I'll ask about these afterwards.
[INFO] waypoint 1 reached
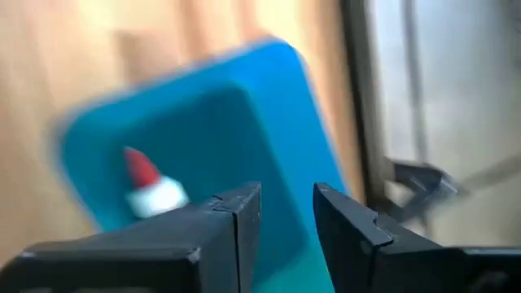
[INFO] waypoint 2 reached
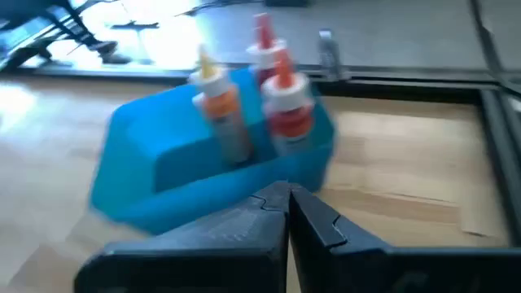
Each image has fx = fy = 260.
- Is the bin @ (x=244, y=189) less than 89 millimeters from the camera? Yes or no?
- No.
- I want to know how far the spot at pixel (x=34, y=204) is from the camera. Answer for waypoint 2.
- ~286 millimeters.
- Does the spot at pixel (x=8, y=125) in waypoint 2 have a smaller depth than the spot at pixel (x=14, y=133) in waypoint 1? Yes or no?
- No.
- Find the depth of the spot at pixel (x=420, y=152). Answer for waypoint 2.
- ~241 millimeters.
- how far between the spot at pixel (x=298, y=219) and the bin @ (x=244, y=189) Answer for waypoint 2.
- ~103 millimeters.
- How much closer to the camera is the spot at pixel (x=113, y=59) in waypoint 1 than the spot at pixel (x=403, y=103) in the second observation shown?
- 123 millimeters.
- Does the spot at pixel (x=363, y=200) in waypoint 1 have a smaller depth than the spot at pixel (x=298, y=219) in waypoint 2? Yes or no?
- No.
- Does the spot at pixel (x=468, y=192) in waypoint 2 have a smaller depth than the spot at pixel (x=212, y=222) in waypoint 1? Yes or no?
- No.
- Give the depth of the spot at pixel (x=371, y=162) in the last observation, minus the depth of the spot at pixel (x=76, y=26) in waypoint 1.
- 92 millimeters.
